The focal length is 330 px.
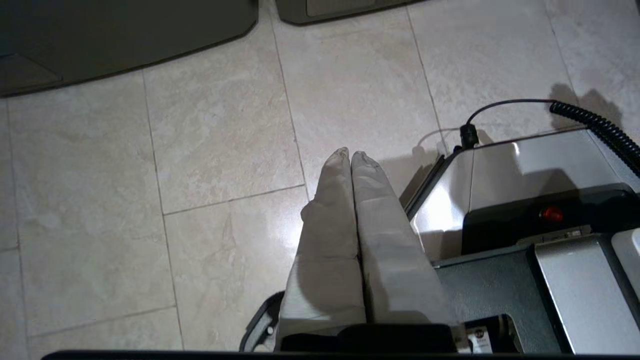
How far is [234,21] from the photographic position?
2.400 ft

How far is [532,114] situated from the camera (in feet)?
2.500

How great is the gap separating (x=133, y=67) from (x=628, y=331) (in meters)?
0.959

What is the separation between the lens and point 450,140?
29.95 inches

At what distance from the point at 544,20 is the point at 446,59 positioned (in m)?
0.268

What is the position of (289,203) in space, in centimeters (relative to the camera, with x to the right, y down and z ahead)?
(-6.7, 4.6, 75.9)

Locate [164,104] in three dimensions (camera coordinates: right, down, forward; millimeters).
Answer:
(-372, -192, 789)

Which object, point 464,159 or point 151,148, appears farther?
point 151,148

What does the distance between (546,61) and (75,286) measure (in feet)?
4.107

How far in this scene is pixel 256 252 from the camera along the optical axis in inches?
29.64

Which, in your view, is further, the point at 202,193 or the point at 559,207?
the point at 202,193

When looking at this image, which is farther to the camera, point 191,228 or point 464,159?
point 191,228

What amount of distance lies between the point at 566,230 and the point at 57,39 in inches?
37.84

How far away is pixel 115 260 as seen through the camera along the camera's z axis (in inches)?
30.17

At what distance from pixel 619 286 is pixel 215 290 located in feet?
2.317

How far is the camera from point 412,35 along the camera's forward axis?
794 mm

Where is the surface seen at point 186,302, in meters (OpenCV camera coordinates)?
(-0.304, 0.277, 0.750)

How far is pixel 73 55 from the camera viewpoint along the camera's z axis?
68.8cm

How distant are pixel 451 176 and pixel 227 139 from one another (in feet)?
1.691

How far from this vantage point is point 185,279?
2.476ft

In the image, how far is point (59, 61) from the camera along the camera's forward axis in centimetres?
69.1
